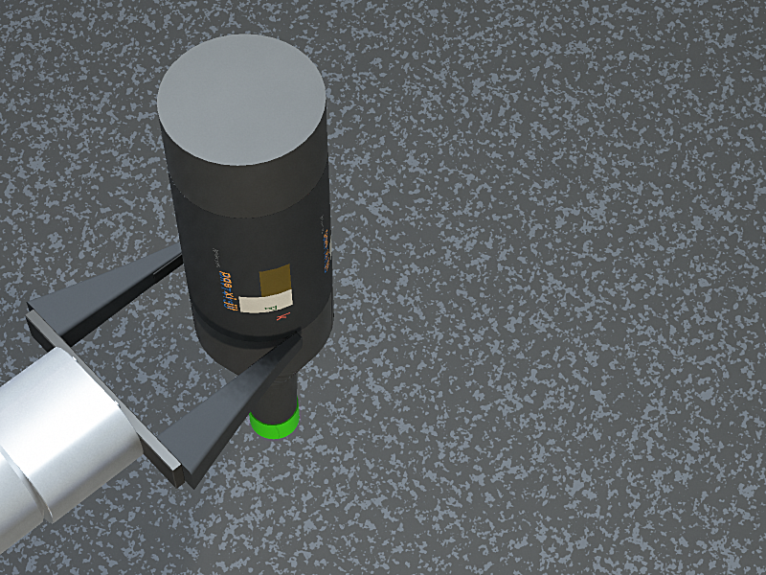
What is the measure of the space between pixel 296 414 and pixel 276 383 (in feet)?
0.22

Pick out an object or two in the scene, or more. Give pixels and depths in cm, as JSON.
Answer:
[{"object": "bottle", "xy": [252, 205], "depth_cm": 75.9}]

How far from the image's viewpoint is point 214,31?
2037 millimetres

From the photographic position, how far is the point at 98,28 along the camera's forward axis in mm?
2041

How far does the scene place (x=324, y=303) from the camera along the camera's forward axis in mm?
867

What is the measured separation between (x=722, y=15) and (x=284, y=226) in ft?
4.49

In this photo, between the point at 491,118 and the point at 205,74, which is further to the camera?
the point at 491,118

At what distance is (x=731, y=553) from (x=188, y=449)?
110.7 cm

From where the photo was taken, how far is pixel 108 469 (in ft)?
2.68

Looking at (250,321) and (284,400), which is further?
(284,400)

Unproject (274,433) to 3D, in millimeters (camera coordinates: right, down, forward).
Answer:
(-64, 87, 992)

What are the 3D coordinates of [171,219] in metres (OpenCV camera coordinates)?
(-0.246, -0.079, 1.948)

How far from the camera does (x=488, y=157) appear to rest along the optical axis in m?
1.97

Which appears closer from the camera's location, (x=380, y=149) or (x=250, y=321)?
(x=250, y=321)

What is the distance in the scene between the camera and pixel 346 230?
76.37 inches

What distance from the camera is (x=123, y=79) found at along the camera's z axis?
2016mm

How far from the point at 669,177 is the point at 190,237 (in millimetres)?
1236

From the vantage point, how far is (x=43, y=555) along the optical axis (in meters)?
1.81
